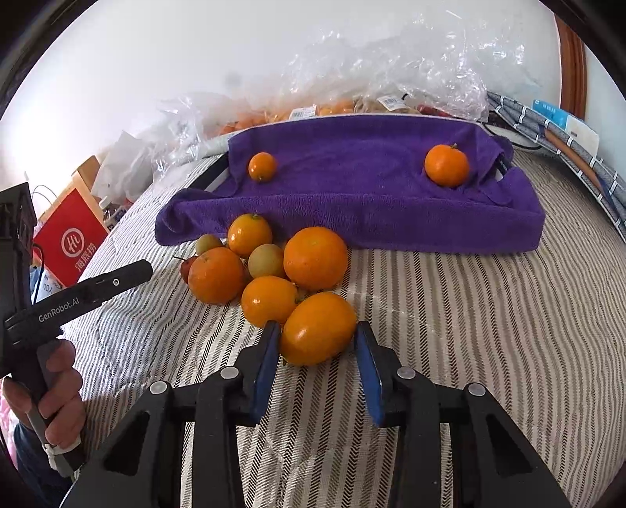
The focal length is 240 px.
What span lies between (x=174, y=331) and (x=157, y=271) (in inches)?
3.50

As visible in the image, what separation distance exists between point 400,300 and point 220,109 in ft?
1.463

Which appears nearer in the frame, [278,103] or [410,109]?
[410,109]

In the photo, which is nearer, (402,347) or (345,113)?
(402,347)

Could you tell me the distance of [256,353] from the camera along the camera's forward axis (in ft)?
0.286

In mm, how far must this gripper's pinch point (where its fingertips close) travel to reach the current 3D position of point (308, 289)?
29

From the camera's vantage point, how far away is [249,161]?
29.1cm

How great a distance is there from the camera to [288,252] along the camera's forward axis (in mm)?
146

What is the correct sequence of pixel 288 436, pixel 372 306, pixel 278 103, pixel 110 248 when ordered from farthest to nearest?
pixel 278 103, pixel 110 248, pixel 372 306, pixel 288 436

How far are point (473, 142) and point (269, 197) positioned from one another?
0.248 m

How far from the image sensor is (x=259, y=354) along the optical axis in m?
0.087

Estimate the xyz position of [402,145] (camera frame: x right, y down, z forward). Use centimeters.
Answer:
(9.9, -14.1, 24.6)

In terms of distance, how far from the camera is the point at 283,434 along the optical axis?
98 mm

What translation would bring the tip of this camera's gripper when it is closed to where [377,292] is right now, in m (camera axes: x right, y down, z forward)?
(0.036, -0.020, 0.015)

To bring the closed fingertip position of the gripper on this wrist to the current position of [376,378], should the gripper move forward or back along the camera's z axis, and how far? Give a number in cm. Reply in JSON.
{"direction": "back", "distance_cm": 5.4}

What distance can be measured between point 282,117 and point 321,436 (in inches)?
18.37

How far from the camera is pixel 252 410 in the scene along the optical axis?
2.48 inches

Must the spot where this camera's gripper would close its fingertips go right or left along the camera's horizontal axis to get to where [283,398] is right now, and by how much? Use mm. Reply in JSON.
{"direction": "left", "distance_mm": 18}

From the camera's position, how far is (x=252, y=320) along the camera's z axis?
12.9 cm

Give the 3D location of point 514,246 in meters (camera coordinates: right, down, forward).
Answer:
(0.139, -0.014, 0.128)

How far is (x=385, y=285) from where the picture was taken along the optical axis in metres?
0.146

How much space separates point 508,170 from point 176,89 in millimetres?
686

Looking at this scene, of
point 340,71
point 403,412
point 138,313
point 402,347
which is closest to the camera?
point 403,412

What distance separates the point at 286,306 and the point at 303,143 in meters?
0.260

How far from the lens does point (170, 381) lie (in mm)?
122

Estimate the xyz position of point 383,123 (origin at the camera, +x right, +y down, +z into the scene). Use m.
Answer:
(0.087, -0.187, 0.269)

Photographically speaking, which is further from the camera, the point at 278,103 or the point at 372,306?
the point at 278,103
